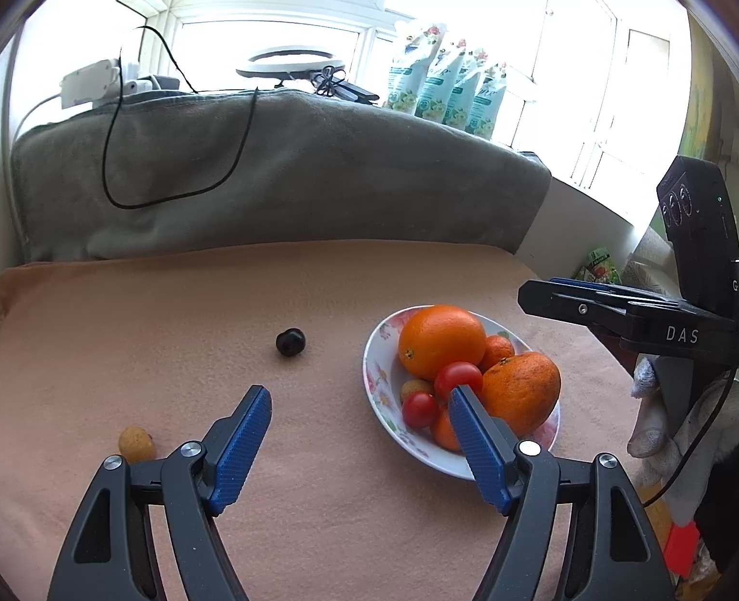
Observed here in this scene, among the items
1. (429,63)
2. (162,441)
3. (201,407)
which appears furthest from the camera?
(429,63)

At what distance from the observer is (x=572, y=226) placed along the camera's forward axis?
566 millimetres

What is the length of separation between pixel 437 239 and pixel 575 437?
34.1 centimetres

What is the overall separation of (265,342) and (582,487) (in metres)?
0.244

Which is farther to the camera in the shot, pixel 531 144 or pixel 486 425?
pixel 531 144

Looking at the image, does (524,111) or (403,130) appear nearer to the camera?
(403,130)

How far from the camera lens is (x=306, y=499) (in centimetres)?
15.0

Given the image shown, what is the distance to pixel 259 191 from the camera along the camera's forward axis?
28.3 cm

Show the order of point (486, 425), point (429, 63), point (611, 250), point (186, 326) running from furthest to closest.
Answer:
point (611, 250)
point (429, 63)
point (186, 326)
point (486, 425)

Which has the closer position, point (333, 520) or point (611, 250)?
point (333, 520)

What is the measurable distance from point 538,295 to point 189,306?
28.9 cm

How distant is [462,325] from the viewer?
220 mm

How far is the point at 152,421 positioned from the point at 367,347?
176 mm

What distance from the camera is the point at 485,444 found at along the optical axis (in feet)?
0.252

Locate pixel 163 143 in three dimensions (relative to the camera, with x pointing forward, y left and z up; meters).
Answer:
(0.213, 0.204, 0.161)

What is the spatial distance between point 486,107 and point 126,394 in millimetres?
732

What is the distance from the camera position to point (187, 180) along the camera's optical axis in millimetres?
251

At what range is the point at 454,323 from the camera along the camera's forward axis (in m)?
0.220

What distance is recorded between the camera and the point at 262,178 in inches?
10.95

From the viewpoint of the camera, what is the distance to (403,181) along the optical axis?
356mm

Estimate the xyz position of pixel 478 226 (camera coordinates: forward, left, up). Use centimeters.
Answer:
(46.2, -18.2, 12.4)

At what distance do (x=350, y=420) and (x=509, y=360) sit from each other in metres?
0.127

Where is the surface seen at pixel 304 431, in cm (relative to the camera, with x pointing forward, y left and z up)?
(19.0, 4.5, -9.2)
